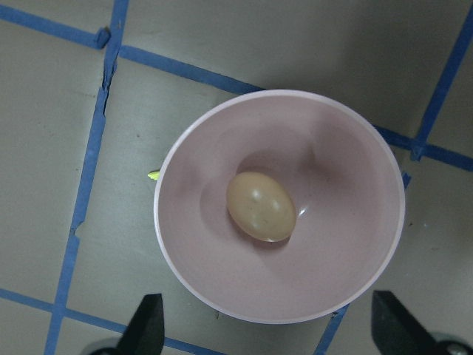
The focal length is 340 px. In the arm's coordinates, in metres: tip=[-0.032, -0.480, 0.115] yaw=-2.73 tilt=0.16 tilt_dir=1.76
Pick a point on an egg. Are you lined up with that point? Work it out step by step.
Egg: at (260, 205)
Going straight down, the gripper lands at: (260, 230)
Offset right in the image ≈ 0.000 m
Offset up in the image ≈ 0.017 m
Image right, in the arm's axes = (cos(yaw), sin(yaw)) = (cos(-2.73), sin(-2.73)) = (-0.916, -0.400)
Image up, in the arm's axes = (-sin(yaw), cos(yaw)) = (0.400, -0.916)
Move = offset right * image right + offset up * image up = 0.000 * (-0.916, -0.400) + 0.017 * (0.400, -0.916) = (0.007, -0.016) m
Goal = tip + move = (-0.032, -0.480) + (0.007, -0.016) = (-0.025, -0.496) m
Distance to move = sqrt(0.007^2 + (-0.016)^2) = 0.017 m
Lined up (within 0.02 m)? 0.017 < 0.02, so yes
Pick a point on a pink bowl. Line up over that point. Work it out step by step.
Pink bowl: at (299, 137)
Going straight down, the gripper lands at: (260, 230)
Offset right in the image ≈ 0.029 m
Offset up in the image ≈ 0.063 m
Image right, in the arm's axes = (cos(yaw), sin(yaw)) = (cos(-2.73), sin(-2.73)) = (-0.916, -0.400)
Image up, in the arm's axes = (-sin(yaw), cos(yaw)) = (0.400, -0.916)
Move = offset right * image right + offset up * image up = 0.029 * (-0.916, -0.400) + 0.063 * (0.400, -0.916) = (-0.001, -0.069) m
Goal = tip + move = (-0.032, -0.480) + (-0.001, -0.069) = (-0.033, -0.549) m
Distance to move = sqrt((-0.001)^2 + (-0.069)^2) = 0.069 m
Lined up before the move (within 0.02 m)? 0.069 >= 0.02, so no
